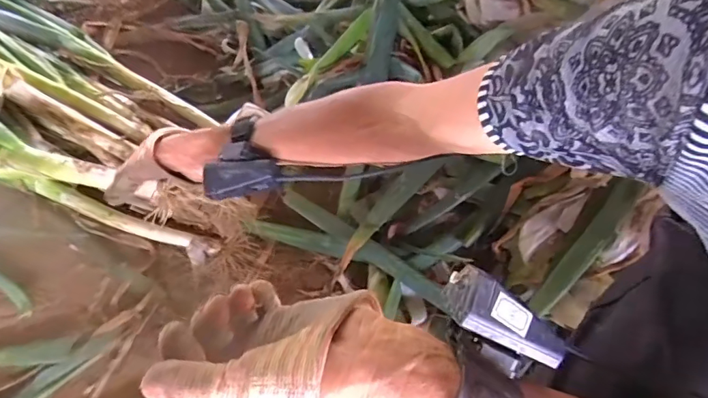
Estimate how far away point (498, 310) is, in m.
0.250
